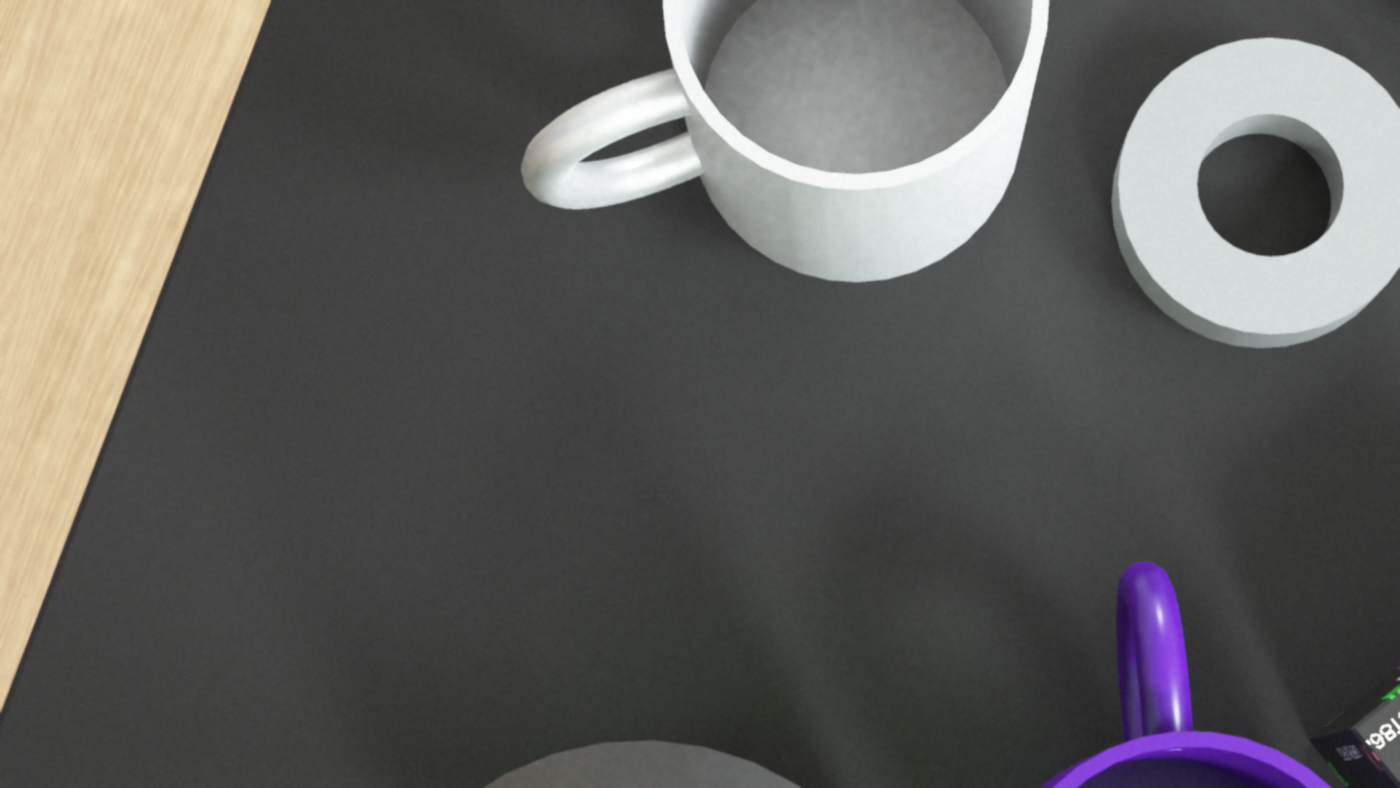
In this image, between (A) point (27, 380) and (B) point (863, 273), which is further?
(A) point (27, 380)

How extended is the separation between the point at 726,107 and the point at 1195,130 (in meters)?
0.105

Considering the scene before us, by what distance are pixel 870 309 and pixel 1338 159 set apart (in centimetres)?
10.8

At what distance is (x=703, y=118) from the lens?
0.627 m

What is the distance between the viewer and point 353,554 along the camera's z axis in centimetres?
71.7

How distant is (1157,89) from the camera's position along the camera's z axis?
2.311 feet

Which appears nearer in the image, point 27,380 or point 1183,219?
point 1183,219

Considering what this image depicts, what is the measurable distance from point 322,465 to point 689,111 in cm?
13.5

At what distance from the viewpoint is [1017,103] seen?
623 mm

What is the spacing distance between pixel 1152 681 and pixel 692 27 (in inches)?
6.55

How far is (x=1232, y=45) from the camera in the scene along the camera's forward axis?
2.313 feet

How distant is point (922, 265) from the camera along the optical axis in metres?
0.718

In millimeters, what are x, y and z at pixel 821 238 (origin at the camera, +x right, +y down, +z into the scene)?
(26, -33, 674)

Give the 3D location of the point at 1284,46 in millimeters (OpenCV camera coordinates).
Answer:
(129, -77, 704)

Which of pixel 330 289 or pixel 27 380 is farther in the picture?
pixel 27 380

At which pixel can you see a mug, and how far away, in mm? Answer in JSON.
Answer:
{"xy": [1169, 710], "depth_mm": 635}

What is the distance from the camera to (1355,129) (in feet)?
2.300

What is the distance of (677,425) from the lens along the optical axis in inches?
28.27
